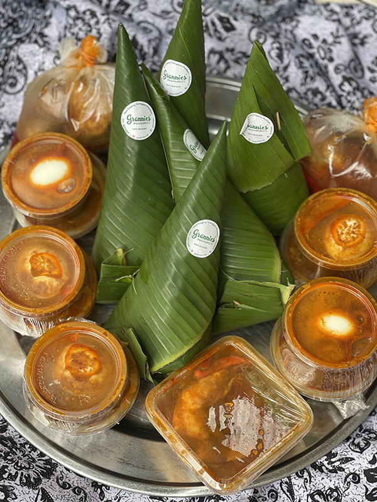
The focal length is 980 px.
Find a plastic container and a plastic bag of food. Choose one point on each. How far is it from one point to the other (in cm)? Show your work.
Plastic container: pixel (228, 414), depth: about 82.3 cm
Plastic bag of food: pixel (72, 96), depth: about 94.8 cm
Gap in the image plane: about 32.3 cm
Depth gap = 94.8 - 82.3 = 12.5 cm
Total distance = sqrt(gap in the image plane^2 + depth gap^2) = sqrt(32.3^2 + 12.5^2) = 34.6 cm
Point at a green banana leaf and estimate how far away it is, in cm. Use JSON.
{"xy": [177, 273], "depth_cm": 81.9}
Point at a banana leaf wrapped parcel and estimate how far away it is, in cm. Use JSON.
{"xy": [236, 229], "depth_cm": 86.8}
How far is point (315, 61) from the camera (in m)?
1.072
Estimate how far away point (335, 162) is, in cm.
91.7
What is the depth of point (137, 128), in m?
0.861
